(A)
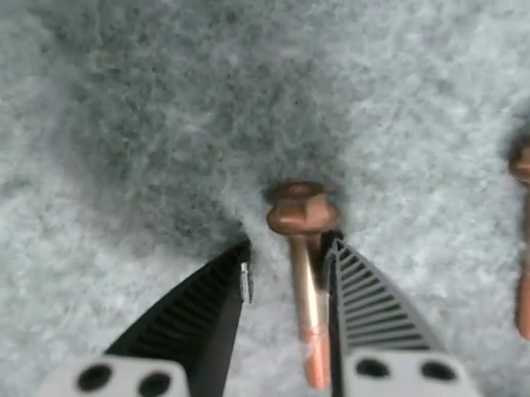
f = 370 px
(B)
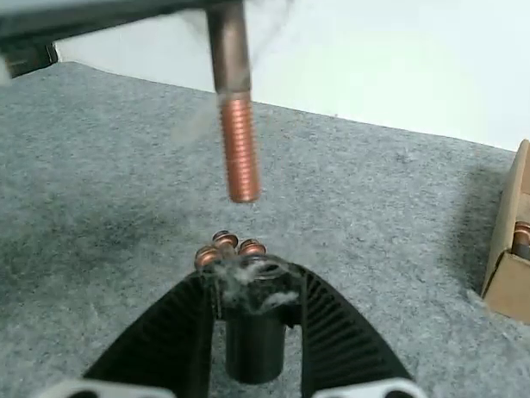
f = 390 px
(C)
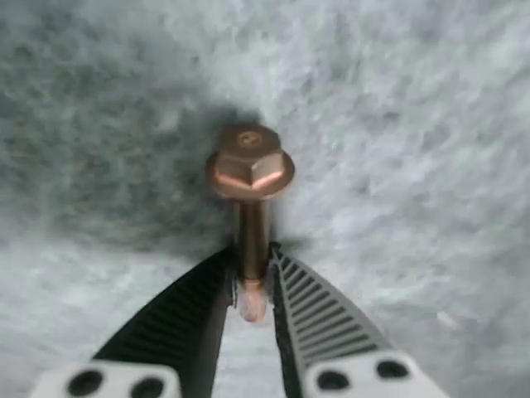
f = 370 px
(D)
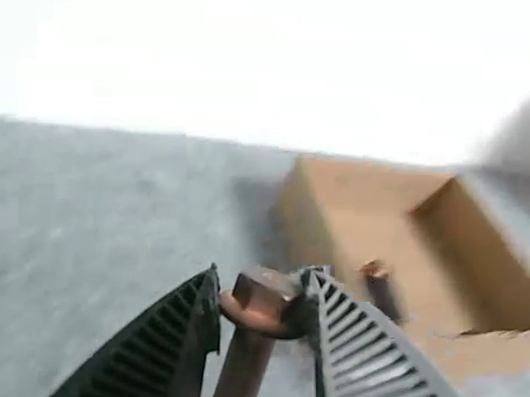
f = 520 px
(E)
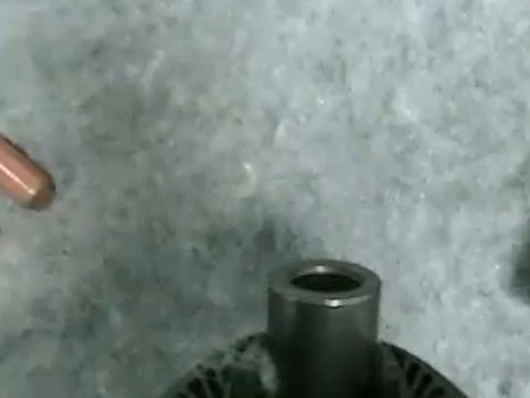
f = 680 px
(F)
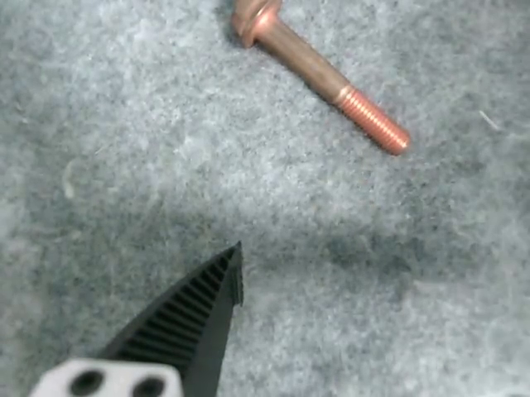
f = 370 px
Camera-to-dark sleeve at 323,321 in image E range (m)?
0.104 m.

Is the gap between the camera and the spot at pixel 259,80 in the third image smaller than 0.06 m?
No.

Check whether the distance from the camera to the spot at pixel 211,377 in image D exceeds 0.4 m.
No.

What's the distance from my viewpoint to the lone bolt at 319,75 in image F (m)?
0.135 m.

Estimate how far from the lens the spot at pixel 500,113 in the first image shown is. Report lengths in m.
0.114 m.

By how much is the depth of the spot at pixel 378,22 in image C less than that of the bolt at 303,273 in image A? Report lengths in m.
0.043 m.

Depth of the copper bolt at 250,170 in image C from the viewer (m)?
0.076 m.

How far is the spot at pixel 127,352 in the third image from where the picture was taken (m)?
0.081 m.

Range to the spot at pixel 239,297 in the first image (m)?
0.115 m.

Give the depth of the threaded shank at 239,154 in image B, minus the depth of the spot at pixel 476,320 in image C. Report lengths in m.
-0.036 m.

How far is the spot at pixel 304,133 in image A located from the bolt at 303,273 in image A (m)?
0.041 m.

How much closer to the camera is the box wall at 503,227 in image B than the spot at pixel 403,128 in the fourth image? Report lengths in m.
0.277 m.

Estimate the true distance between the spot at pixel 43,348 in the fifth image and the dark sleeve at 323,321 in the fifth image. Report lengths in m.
0.092 m.

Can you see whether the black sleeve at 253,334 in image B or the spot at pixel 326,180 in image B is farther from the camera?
The spot at pixel 326,180 in image B.

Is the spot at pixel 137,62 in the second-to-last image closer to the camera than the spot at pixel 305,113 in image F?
No.

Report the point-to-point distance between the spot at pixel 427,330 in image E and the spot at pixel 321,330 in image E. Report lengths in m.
0.046 m.

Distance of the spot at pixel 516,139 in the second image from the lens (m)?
0.417 m.

